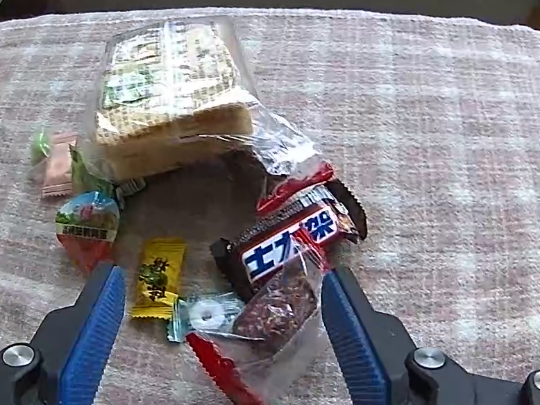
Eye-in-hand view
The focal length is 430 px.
In this image, is the bread narrower than 20 centimeters?
[A] Yes
[B] No
A
How far off is the pink-and-white checked cloth at column 502, row 160 from the bread at column 175, row 100?
[A] 38.0 centimeters
[B] 20.1 centimeters
B
What distance is the pink-and-white checked cloth from the camera at?
[A] 3.0 centimeters
[B] 5.8 centimeters
[C] 11.4 centimeters
[D] 22.4 centimeters
D
